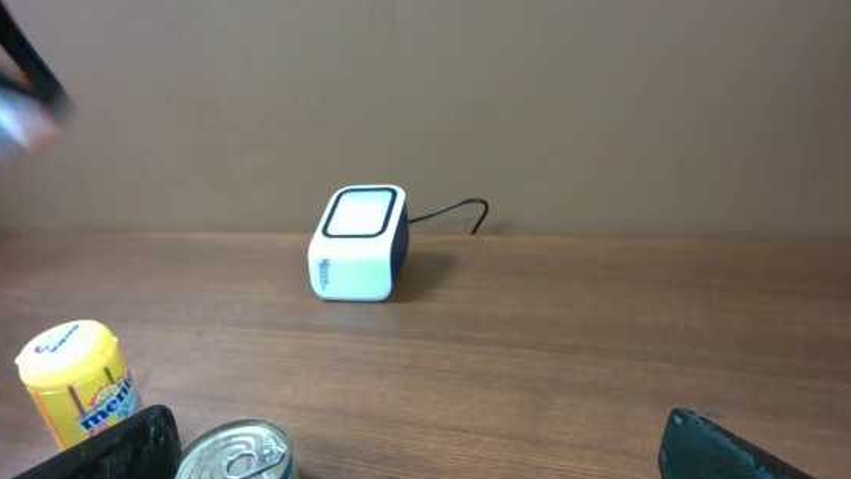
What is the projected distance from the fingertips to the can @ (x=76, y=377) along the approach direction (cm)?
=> About 18.2 centimeters, forward only.
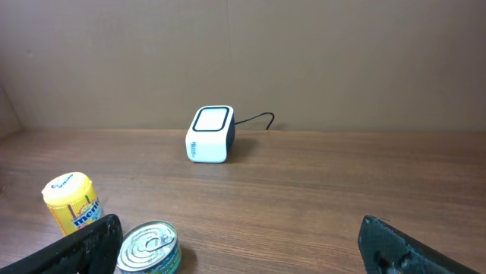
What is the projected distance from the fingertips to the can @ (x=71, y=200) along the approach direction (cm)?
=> About 18.1 centimeters, forward only.
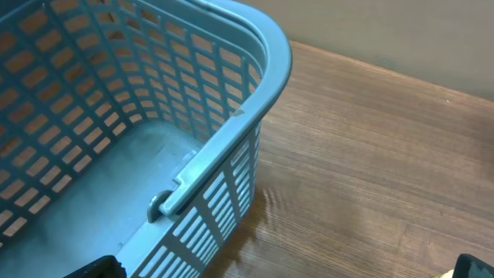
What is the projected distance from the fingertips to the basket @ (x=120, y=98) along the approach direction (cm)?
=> About 37.6 centimeters, forward only.
